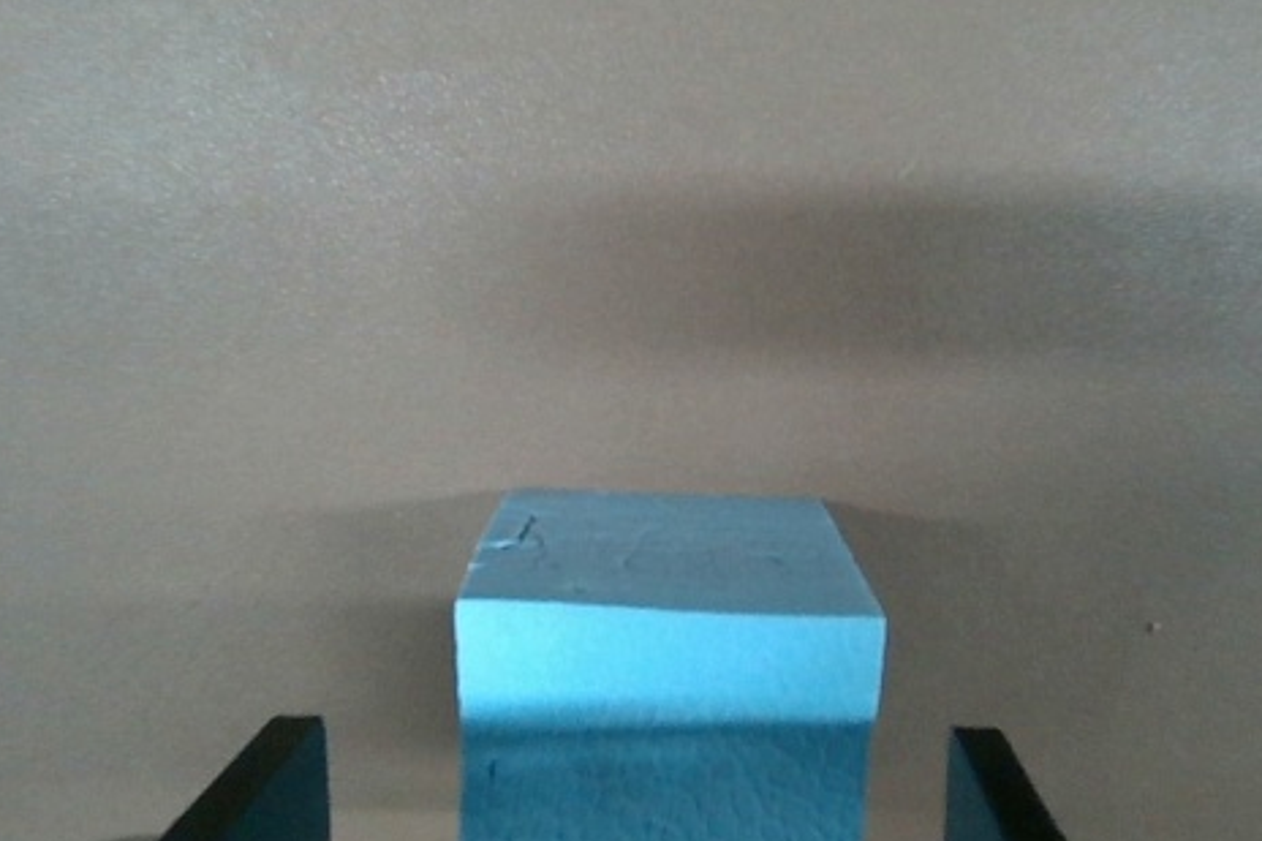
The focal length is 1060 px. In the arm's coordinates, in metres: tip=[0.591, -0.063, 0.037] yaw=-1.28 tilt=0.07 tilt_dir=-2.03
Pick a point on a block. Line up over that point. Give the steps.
Block: at (664, 774)
Spot straight below the gripper: (638, 788)
Offset right in the image: about 0.004 m
Offset up in the image: about 0.011 m
Image right, in the arm's axes = (cos(yaw), sin(yaw)) = (cos(-1.28), sin(-1.28)) = (0.287, -0.958)
Image up, in the arm's axes = (-sin(yaw), cos(yaw)) = (0.958, 0.287)
Move = offset right * image right + offset up * image up = 0.004 * (0.287, -0.958) + 0.011 * (0.958, 0.287) = (0.012, -0.001) m
Goal = tip + move = (0.591, -0.063) + (0.012, -0.001) = (0.603, -0.064) m
Distance to move = sqrt(0.012^2 + (-0.001)^2) = 0.012 m
Lined up before the move (within 0.02 m)? 0.012 < 0.02, so yes
